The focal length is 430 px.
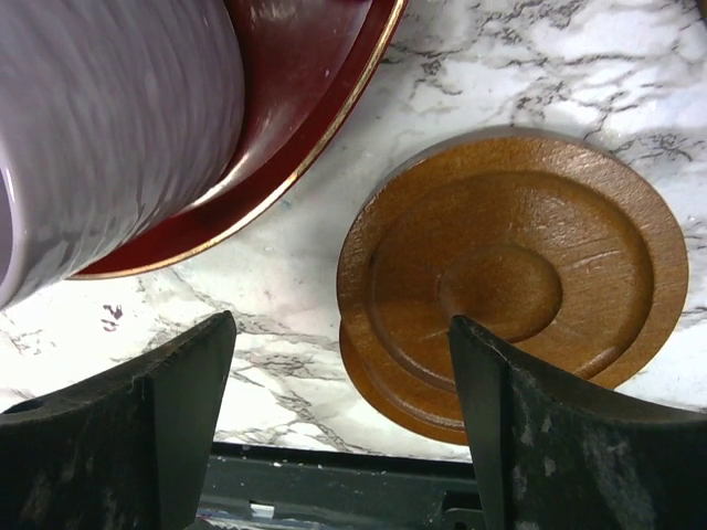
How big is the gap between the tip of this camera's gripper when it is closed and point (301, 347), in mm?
59

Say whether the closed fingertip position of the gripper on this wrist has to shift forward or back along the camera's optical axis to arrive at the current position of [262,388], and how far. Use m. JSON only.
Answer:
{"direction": "forward", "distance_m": 0.072}

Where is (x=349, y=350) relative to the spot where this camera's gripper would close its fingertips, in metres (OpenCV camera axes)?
(0.003, 0.014, 0.027)

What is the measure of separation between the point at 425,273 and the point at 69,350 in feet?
0.671

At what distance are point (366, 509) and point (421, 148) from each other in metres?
0.220

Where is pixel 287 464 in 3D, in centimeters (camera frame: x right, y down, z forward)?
(-4.1, 11.6, 25.4)

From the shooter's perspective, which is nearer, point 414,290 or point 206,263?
point 414,290

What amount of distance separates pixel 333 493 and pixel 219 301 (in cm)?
14.4

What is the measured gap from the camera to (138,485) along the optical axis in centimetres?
8.5

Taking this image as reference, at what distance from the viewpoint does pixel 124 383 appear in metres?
0.087

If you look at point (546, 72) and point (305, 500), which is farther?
point (305, 500)

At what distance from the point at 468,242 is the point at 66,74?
11.2cm

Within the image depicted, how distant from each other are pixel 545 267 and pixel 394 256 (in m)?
0.049

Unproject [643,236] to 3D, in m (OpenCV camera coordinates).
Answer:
(0.085, -0.009, 0.127)

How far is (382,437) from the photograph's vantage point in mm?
224

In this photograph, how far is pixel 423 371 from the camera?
0.559 feet

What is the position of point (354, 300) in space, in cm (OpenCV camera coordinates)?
(-0.1, 1.2, 15.3)

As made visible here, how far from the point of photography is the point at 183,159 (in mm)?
114

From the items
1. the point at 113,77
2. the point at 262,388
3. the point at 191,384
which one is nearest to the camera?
the point at 113,77

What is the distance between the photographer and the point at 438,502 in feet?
0.798

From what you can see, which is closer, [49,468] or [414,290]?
[49,468]

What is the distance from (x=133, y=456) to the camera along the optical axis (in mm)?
83

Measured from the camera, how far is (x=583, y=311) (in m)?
0.144

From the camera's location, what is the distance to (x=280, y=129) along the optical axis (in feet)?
0.470

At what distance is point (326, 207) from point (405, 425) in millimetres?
102

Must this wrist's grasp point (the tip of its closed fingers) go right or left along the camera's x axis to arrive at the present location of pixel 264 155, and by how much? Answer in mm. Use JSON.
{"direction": "left", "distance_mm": 26}

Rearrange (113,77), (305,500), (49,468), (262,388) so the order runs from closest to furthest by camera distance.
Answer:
(49,468) < (113,77) < (262,388) < (305,500)
